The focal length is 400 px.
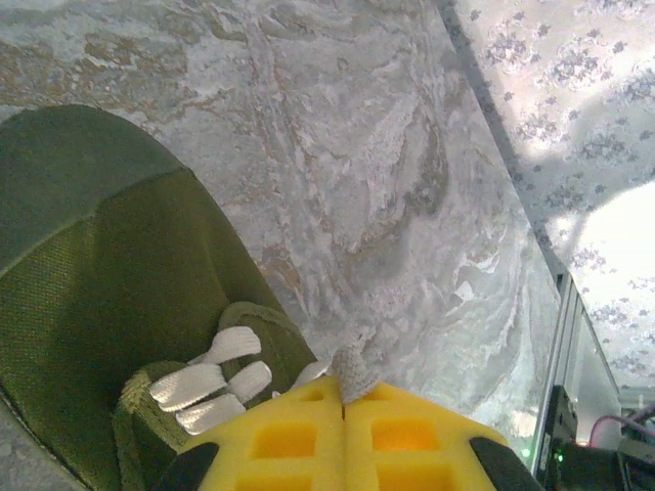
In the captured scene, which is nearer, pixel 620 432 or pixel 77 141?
pixel 77 141

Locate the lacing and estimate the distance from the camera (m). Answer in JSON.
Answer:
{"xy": [210, 384], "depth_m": 0.127}

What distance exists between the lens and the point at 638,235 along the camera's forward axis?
22.57 inches

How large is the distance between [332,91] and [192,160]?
0.136 metres

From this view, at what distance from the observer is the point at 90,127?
140 mm

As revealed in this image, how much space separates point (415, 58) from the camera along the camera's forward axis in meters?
0.403

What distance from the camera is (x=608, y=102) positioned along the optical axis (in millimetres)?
503

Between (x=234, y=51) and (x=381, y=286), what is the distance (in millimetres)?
185

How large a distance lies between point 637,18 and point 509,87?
0.147 metres

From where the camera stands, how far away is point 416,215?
0.350 meters

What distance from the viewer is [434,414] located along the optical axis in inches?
2.79

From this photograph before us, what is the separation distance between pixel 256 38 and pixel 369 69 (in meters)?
0.120

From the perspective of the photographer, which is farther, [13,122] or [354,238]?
[354,238]

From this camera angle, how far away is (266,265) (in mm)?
229

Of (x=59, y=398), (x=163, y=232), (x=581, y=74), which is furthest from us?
(x=581, y=74)

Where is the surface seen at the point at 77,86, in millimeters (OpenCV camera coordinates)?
(-111, -70, 173)

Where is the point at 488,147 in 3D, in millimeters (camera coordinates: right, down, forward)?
(195, -123, 499)

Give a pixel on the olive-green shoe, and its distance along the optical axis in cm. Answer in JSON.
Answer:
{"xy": [103, 277], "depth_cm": 13.3}

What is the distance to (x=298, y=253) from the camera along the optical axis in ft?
0.810
